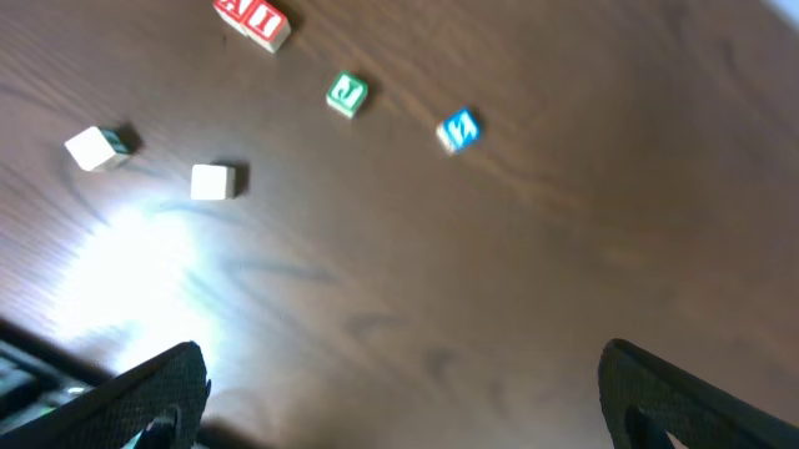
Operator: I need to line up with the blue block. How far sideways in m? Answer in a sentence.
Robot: My estimate is 0.059 metres to the right.
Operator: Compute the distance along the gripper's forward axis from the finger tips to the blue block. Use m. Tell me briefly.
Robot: Around 0.328 metres forward.
